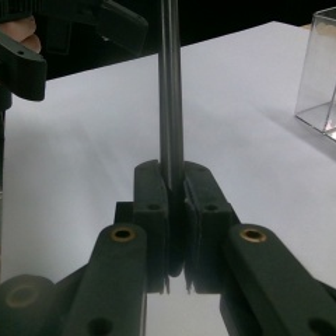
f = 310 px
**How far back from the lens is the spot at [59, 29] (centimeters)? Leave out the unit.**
22.1

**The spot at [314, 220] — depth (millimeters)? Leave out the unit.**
227

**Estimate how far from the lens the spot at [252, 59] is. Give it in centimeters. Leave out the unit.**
45.4

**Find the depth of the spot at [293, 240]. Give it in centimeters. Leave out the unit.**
21.6

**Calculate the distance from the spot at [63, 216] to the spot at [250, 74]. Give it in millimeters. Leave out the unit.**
305

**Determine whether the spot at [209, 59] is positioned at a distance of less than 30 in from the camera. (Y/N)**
Y

